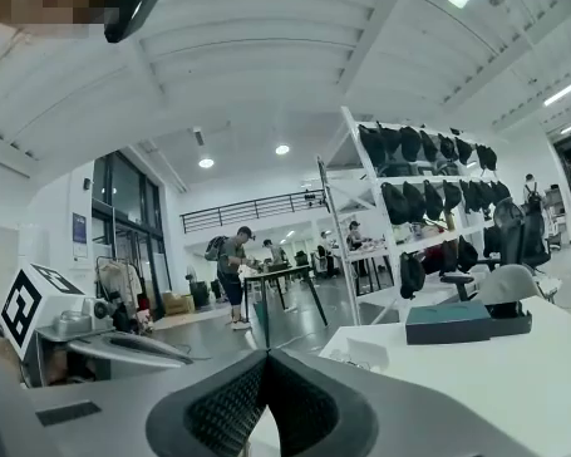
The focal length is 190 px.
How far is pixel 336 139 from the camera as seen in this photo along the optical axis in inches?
58.10

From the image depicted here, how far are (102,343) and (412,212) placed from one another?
1.350 metres

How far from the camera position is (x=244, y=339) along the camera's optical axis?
6.700 ft

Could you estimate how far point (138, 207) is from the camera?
4.717 meters

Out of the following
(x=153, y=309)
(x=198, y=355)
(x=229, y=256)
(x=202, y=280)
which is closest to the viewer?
(x=198, y=355)

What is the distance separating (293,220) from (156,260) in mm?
4438

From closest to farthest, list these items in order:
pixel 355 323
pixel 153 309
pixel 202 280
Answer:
pixel 355 323 < pixel 153 309 < pixel 202 280

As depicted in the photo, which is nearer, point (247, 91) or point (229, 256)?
point (247, 91)

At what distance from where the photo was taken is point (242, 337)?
212.4cm

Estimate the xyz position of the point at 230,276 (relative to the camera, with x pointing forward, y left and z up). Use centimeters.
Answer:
(268.6, 82.0, -70.9)

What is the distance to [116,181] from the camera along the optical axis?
3754mm

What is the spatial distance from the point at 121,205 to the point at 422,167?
5.760m

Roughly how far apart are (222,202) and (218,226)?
82.0cm

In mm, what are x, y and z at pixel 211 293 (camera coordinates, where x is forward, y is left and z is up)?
(5620, 2392, -2056)

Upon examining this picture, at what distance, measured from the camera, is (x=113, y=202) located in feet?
11.592

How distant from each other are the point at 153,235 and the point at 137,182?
172.1 cm

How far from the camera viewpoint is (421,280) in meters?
0.932

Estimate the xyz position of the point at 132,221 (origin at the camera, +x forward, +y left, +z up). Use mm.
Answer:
(4019, 3857, 302)

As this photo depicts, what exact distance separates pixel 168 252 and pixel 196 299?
5.726 feet

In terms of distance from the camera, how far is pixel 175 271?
17.295ft

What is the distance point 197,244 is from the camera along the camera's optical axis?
5.664 metres

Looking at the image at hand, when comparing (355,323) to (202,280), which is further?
(202,280)

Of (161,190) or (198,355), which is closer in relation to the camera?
(198,355)
